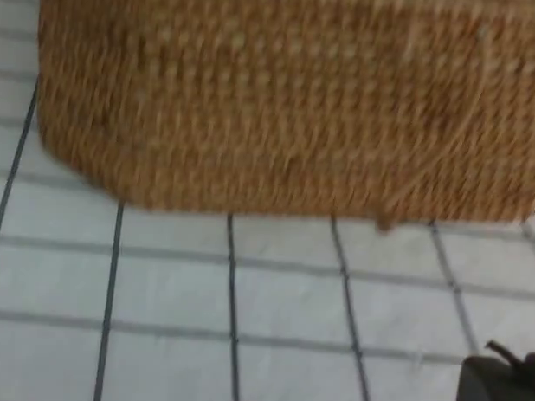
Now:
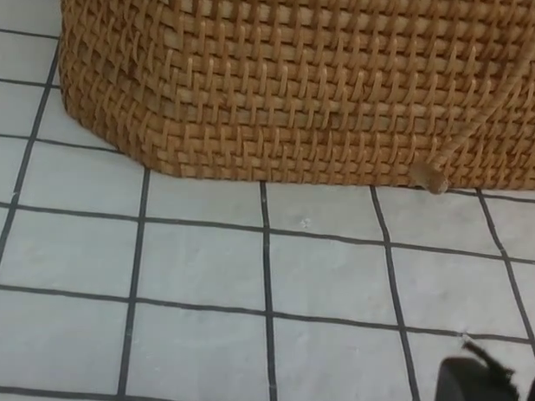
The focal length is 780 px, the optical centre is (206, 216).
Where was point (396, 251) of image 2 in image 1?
[353, 281]
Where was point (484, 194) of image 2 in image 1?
[436, 225]
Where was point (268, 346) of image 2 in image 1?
[233, 367]
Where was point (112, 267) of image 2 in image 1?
[88, 292]
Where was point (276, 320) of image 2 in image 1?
[240, 346]
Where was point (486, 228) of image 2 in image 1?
[436, 258]
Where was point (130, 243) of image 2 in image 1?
[104, 272]
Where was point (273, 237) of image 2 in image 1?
[238, 268]
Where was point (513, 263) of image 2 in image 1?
[462, 291]
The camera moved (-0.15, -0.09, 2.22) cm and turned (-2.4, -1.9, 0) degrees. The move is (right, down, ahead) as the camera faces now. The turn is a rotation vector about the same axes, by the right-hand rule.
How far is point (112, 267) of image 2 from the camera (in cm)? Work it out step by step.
In image 1: (88, 292)
Lens distortion: small
Corrected for the turn = (88, 292) rotated by (2.4, 1.9, 0) degrees = (115, 259)
Shift in y = 259 − 267 = -8 px, too small to triangulate
Depth by eye ≈ 27.4 cm
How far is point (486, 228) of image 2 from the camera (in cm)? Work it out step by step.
In image 1: (436, 258)
Lens distortion: small
Corrected for the turn = (436, 258) rotated by (2.4, 1.9, 0) degrees = (464, 226)
Shift in x = 464 − 486 = -22 px
Pixels from centre = 464 − 206 = 258 px
Depth = (focal length × move right − pixels from centre × move ahead) ÷ shift = (780 × (-0.15) − 258 × 2.22) ÷ (-22) = (-117 − 572.76) ÷ (-22) = -689.76 ÷ (-22) = 31.4 cm
